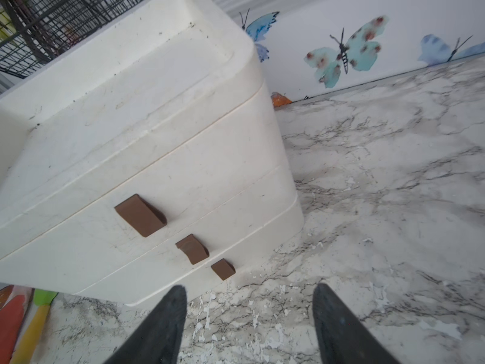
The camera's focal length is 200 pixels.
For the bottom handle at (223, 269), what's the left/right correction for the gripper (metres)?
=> The lateral offset of the bottom handle at (223, 269) from the gripper fingertips is 0.030m to the left.
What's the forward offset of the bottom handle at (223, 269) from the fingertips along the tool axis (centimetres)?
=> In the gripper's forward direction, the gap from the tips to the bottom handle at (223, 269) measures 13.3cm.
